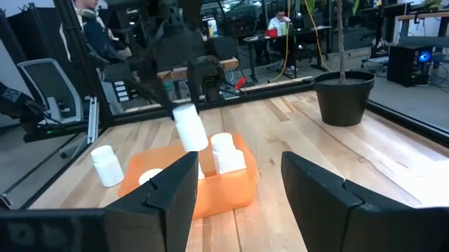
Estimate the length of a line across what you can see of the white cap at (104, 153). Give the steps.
Physical size: about 3.7 cm
Edges: (92, 158), (112, 150)
Apparent size = sqrt((112 - 92)^2 + (158 - 150)^2) = 22 px
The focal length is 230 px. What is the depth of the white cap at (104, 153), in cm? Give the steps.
Distance = focal length * physical size / apparent size = 230 * 3.7 / 22 = 38.7 cm
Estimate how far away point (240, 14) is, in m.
3.47
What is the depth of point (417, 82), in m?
2.77
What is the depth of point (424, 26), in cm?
293.6
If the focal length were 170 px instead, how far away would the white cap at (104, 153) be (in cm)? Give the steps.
Distance = focal length * physical size / apparent size = 170 * 3.7 / 22 = 28.6 cm
